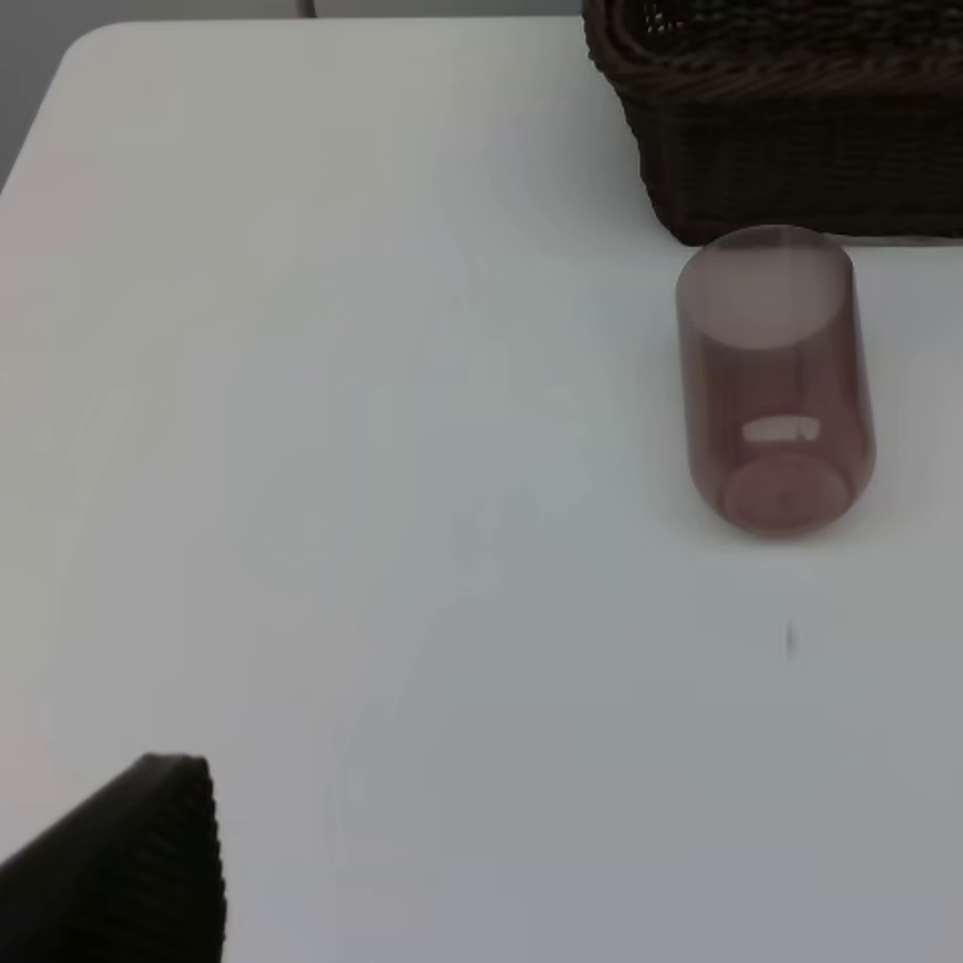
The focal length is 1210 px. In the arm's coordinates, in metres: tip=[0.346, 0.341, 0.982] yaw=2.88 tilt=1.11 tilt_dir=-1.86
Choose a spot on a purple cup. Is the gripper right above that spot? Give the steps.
Purple cup: at (771, 380)
Where the gripper would land: below the picture
Offset right in the picture: about 0.069 m
Offset up in the picture: about 0.227 m
Picture right, in the arm's axes = (cos(yaw), sin(yaw)) = (cos(2.88), sin(2.88)) = (-0.966, 0.259)
Picture up, in the arm's axes = (-sin(yaw), cos(yaw)) = (-0.259, -0.966)
Move = offset right * picture right + offset up * picture up = 0.069 * (-0.966, 0.259) + 0.227 * (-0.259, -0.966) = (-0.125, -0.201) m
New position = tip + move = (0.346, 0.341) + (-0.125, -0.201) = (0.221, 0.140) m
Length of the move = sqrt((-0.125)^2 + (-0.201)^2) = 0.237 m
Lined up (within 0.02 m)? 0.237 >= 0.02, so no
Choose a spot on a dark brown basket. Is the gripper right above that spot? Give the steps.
Dark brown basket: at (891, 149)
Where the gripper would land: below the picture
Offset right in the picture: about 0.123 m
Offset up in the picture: about 0.335 m
Picture right, in the arm's axes = (cos(yaw), sin(yaw)) = (cos(2.88), sin(2.88)) = (-0.966, 0.259)
Picture up, in the arm's axes = (-sin(yaw), cos(yaw)) = (-0.259, -0.966)
Move = offset right * picture right + offset up * picture up = 0.123 * (-0.966, 0.259) + 0.335 * (-0.259, -0.966) = (-0.206, -0.292) m
New position = tip + move = (0.346, 0.341) + (-0.206, -0.292) = (0.140, 0.049) m
Length of the move = sqrt((-0.206)^2 + (-0.292)^2) = 0.357 m
Lined up (within 0.02 m)? 0.357 >= 0.02, so no
